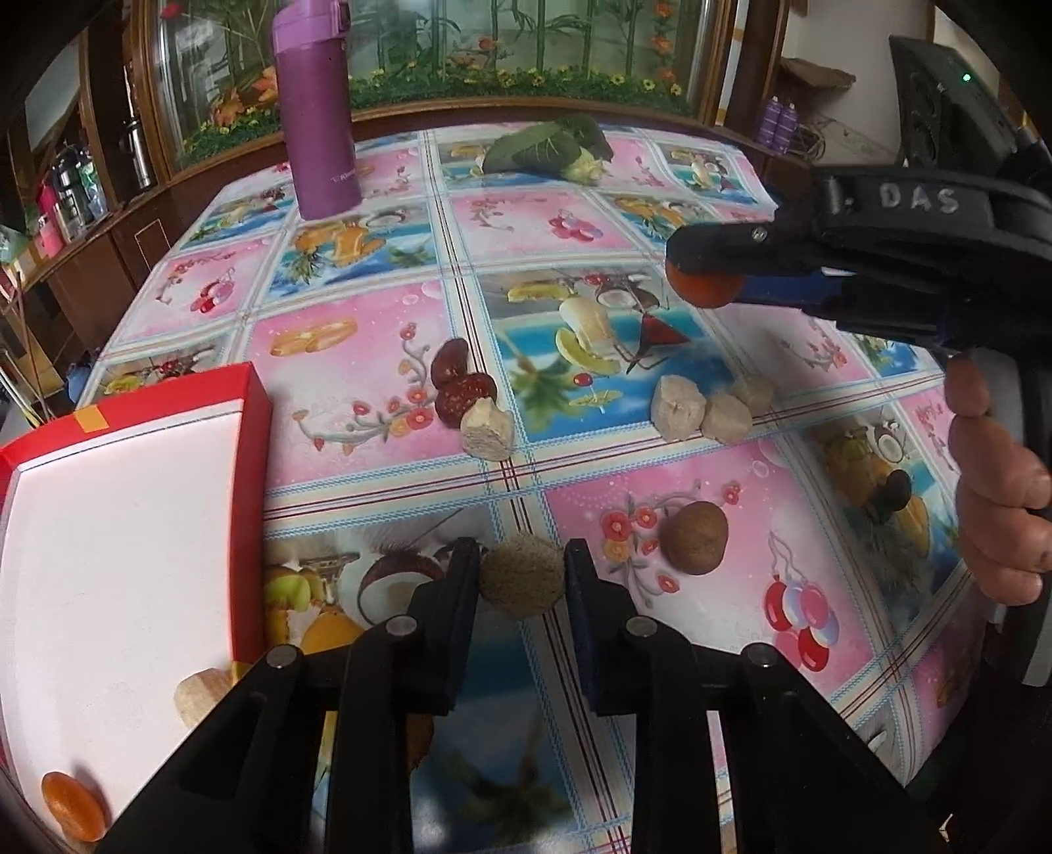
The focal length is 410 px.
If the arm is centered on the beige chunk and needs to be centered on the brown round fruit near [693, 545], does it move right or left in the camera view? right
Splitting the image down the middle and listing items per half, on which half's list, left or right, does the red tray near [253, 460] appear? left
Would pushing the beige chunk toward the brown round fruit near [693, 545] send it rightward in this image? yes
